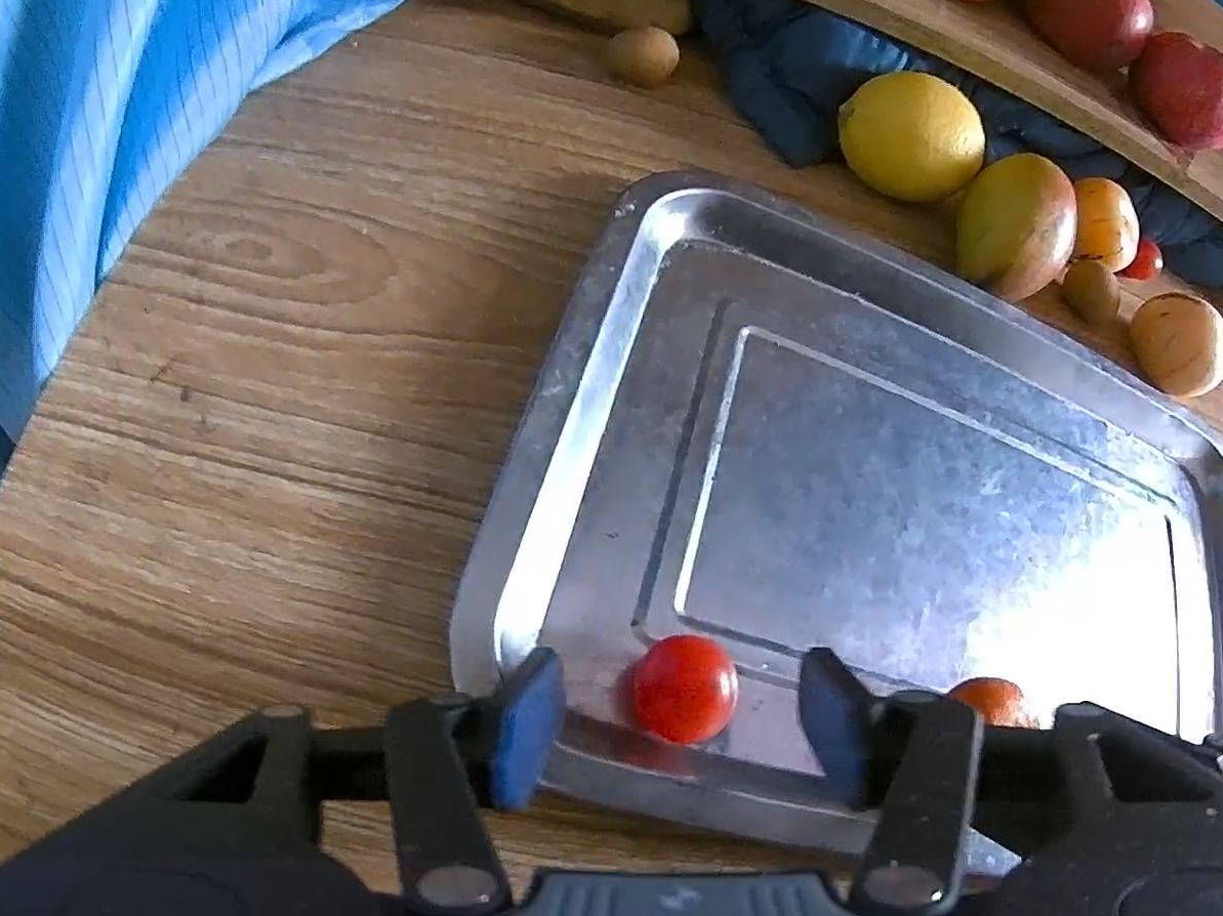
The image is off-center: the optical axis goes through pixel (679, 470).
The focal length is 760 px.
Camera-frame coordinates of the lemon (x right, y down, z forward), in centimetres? (9.0, -13.4, 26.5)
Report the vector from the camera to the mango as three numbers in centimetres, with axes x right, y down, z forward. (13.0, -9.9, 26.0)
